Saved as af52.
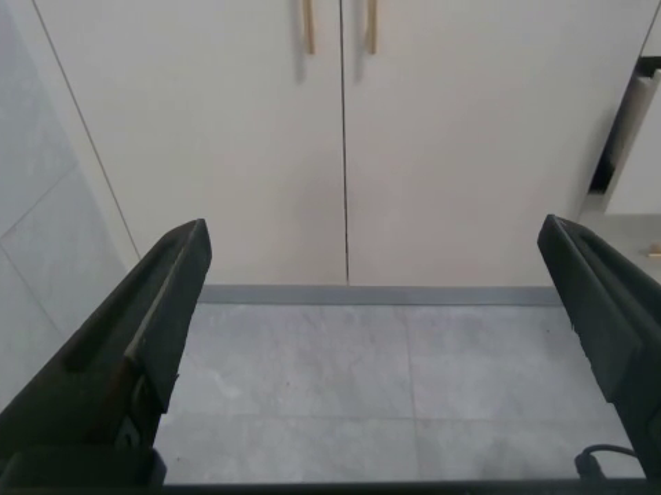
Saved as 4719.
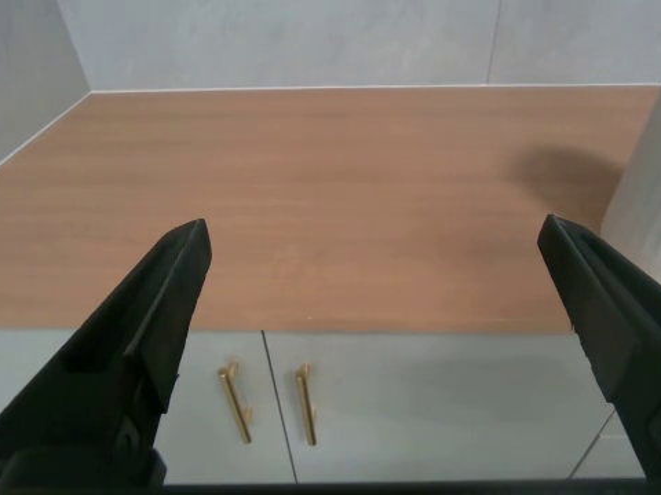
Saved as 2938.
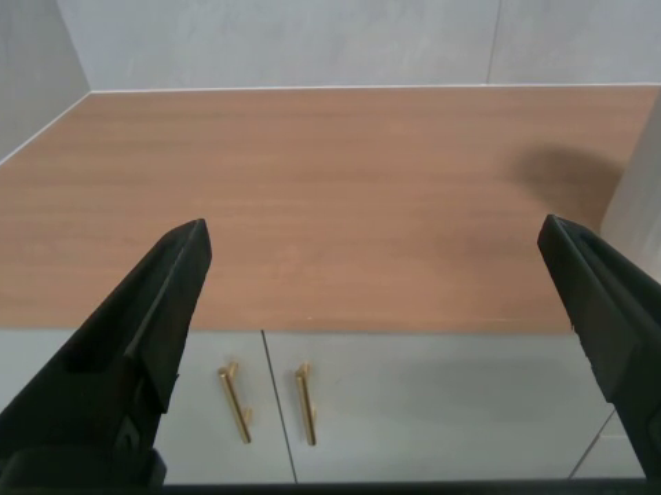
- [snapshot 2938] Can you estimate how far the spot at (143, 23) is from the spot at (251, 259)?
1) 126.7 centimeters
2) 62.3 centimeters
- 2
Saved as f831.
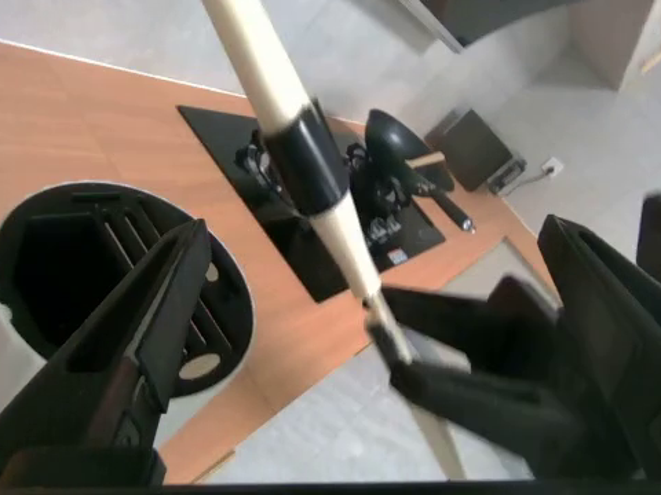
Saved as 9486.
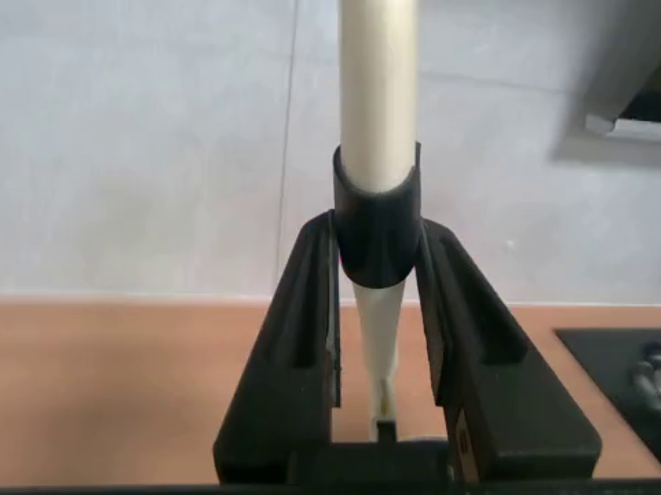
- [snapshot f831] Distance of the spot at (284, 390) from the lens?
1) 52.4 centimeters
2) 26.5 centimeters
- 1
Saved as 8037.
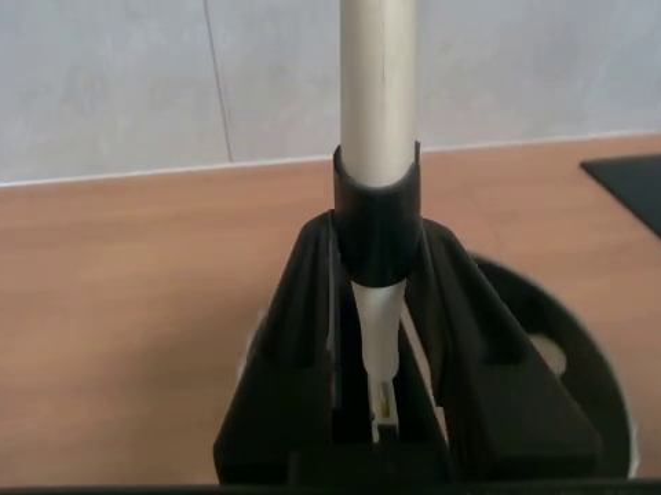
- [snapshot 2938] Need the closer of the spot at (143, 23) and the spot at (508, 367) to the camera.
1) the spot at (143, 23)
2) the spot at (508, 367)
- 2
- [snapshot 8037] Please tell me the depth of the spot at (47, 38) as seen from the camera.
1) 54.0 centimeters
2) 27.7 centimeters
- 1
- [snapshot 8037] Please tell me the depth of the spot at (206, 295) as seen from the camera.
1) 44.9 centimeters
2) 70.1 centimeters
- 1
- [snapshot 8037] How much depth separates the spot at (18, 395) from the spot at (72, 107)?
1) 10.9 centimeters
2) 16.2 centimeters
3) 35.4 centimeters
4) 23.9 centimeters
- 4
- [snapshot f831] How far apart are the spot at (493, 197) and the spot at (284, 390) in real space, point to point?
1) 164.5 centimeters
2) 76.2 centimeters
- 1
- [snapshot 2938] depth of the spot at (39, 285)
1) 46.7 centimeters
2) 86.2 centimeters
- 1
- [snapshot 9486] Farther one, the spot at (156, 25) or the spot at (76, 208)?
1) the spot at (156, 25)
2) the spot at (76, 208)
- 2
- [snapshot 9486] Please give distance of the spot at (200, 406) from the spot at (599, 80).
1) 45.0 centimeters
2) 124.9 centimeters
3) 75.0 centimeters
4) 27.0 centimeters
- 3
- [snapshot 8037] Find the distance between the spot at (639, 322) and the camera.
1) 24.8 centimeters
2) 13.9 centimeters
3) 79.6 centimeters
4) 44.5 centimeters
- 4
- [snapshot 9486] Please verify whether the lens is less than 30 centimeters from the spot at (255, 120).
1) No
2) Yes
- 1
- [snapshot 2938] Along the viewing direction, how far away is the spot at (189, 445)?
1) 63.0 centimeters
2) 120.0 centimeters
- 1
